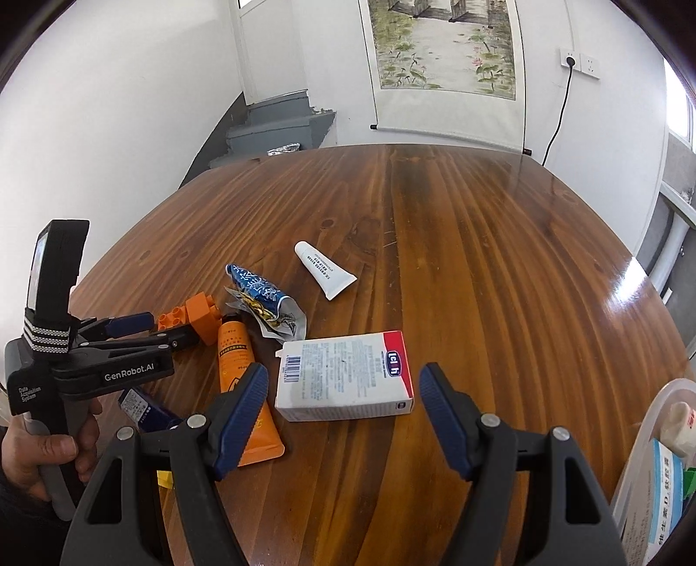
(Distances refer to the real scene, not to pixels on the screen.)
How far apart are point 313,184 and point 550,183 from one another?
47.1cm

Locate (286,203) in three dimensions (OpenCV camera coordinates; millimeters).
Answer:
(-85, -143, 384)

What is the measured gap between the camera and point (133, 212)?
1.257 m

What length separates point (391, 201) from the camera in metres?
0.341

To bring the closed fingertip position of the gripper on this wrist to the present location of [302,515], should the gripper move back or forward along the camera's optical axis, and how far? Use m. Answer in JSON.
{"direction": "back", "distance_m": 0.020}

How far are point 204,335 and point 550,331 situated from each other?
279mm

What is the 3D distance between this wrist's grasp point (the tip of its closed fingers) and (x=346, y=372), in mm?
16

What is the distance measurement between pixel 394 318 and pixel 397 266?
0.062m

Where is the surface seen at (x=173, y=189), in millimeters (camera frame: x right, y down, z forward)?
(-1168, -750, 1480)

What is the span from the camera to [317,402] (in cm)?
13.4

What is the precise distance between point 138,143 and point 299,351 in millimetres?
1822

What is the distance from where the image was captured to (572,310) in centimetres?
17.5

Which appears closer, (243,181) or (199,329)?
(199,329)

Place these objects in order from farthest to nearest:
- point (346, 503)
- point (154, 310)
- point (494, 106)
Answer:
point (494, 106) > point (154, 310) > point (346, 503)

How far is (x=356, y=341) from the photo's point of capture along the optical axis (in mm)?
159

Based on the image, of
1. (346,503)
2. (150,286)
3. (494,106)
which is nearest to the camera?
(346,503)

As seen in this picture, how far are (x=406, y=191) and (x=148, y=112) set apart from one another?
1764mm

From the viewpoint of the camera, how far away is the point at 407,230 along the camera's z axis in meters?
0.286

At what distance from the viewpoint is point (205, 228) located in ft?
1.226

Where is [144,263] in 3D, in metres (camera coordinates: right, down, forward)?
(-0.309, -0.054, 0.335)

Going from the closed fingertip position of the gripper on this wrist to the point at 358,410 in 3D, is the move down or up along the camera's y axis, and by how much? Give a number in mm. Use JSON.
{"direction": "down", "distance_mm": 24}

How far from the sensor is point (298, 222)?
332 millimetres

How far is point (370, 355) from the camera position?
0.151 meters

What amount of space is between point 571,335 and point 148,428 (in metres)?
0.324

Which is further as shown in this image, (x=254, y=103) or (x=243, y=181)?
(x=254, y=103)

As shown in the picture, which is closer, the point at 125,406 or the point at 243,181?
the point at 125,406

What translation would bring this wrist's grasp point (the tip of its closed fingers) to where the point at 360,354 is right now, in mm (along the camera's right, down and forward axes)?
(10, -4, 22)
